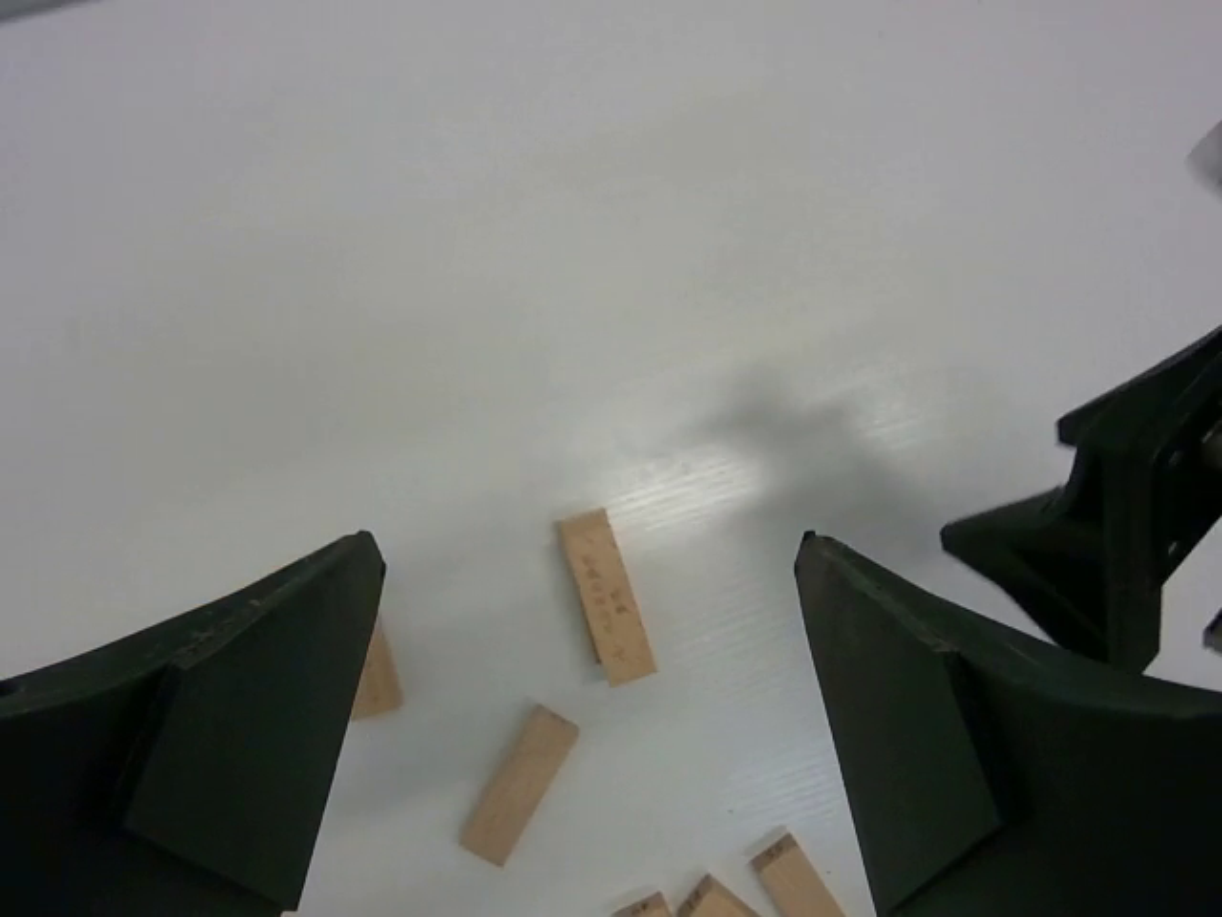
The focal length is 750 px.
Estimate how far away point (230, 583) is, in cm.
37.3
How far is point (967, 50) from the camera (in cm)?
41.8
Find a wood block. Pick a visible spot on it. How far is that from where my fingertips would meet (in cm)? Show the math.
Where the fingertips would meet: pixel (584, 552), depth ≈ 14.9 cm
Wood block: pixel (516, 791), depth ≈ 36.1 cm
Forward = object depth - fingertip depth = 36.1 - 14.9 = 21.2 cm
Right of the fingertips ≈ -4.3 cm
Down from the fingertips ≈ 14.3 cm
Total distance = sqrt(forward^2 + right^2 + down^2) = sqrt(21.2^2 + (-4.3)^2 + 14.3^2) = 25.9 cm
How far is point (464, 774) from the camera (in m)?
0.37
